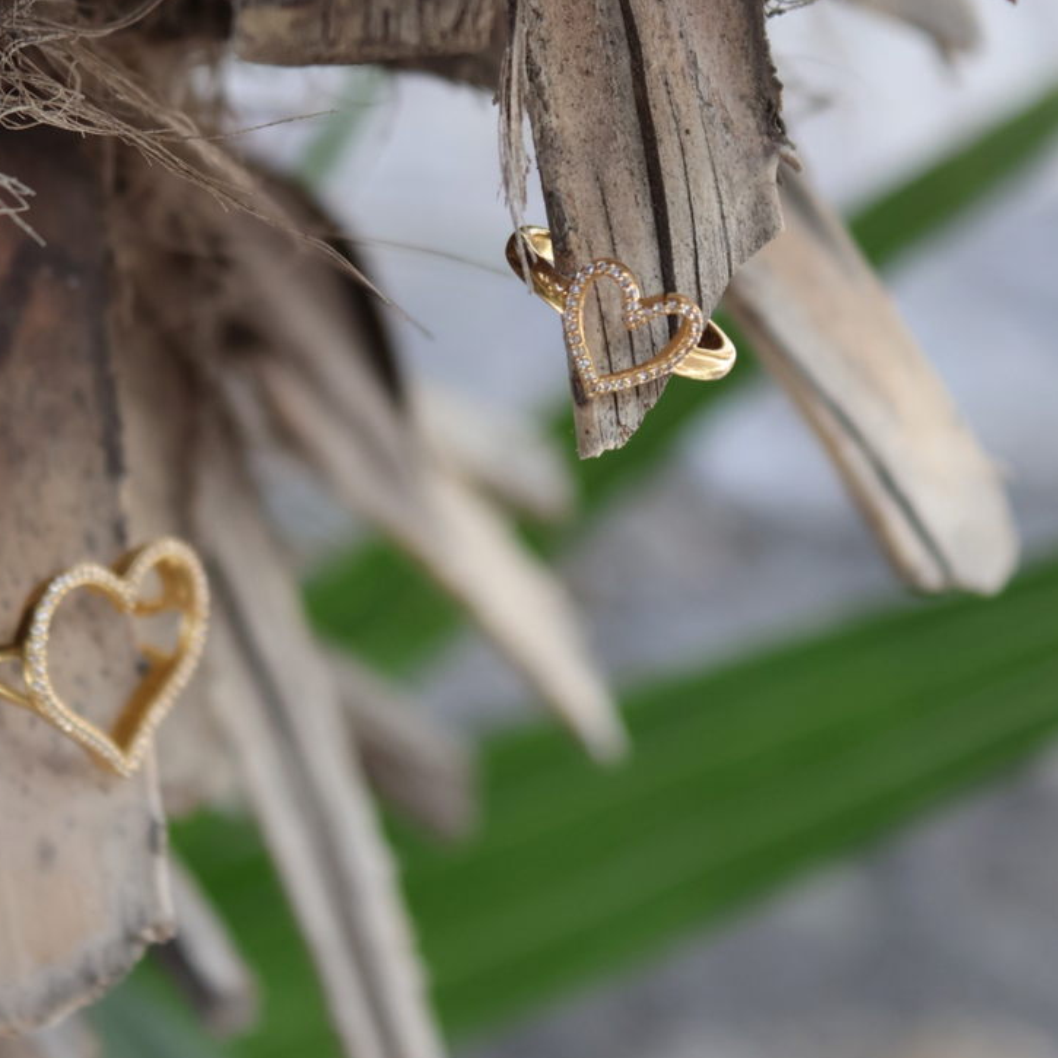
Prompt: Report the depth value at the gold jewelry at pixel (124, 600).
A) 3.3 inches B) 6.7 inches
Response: B

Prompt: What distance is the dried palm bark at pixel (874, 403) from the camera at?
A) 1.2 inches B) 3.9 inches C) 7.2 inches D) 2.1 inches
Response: C

